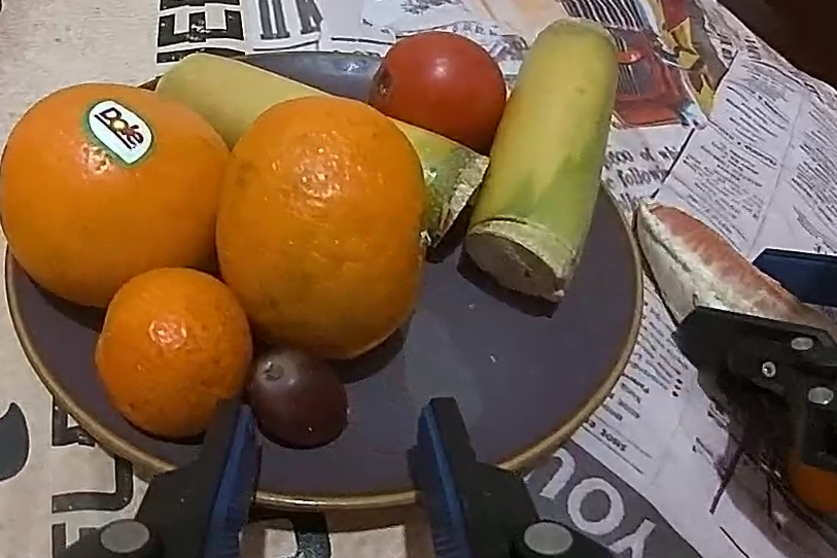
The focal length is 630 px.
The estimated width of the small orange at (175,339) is three centimetres.
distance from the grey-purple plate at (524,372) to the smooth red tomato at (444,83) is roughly ten centimetres
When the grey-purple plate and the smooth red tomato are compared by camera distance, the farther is the smooth red tomato.
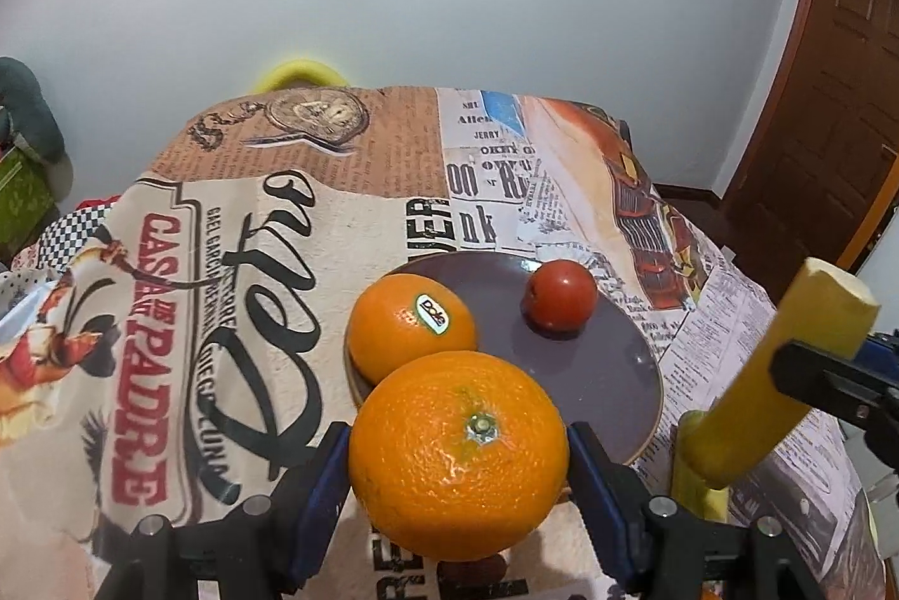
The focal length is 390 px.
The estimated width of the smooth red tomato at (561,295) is five centimetres.
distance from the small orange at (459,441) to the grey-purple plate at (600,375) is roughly seventeen centimetres
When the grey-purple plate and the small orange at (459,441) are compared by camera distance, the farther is the grey-purple plate.
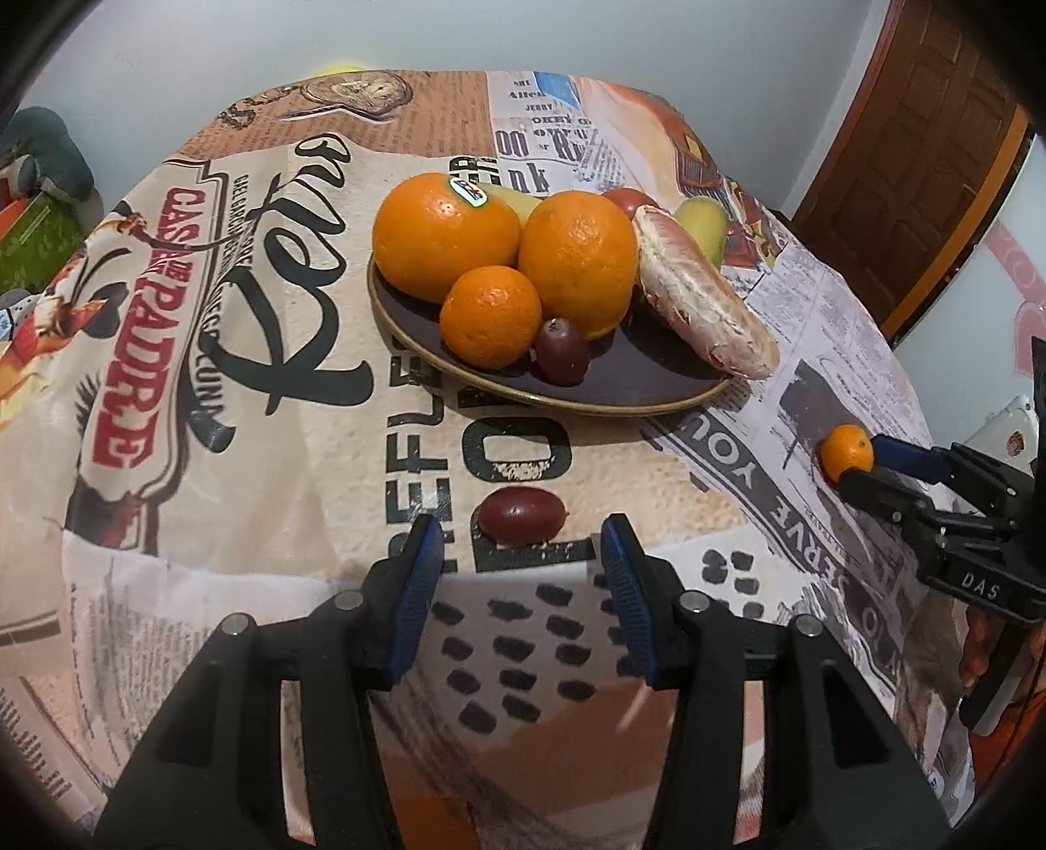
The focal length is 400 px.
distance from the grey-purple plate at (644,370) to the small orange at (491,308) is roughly eight centimetres
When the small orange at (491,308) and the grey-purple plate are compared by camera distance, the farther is the grey-purple plate.
